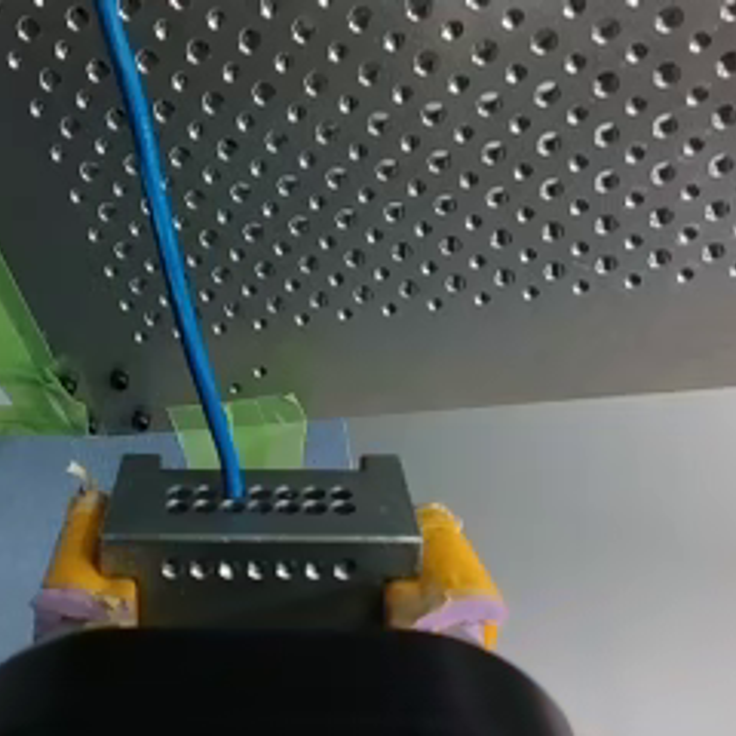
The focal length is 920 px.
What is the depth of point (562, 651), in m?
0.688
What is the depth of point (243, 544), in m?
0.116
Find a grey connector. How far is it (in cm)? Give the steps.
Pixel: (256, 516)
Opposite edges: (102, 541), (421, 541)
Size in pixels = 421 - 102 = 319 px
Real size ≈ 4.0 cm
Depth = focal length · real size / size in pixels = 920 · 4.0 / 319 = 11.5 cm
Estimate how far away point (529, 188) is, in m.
0.358
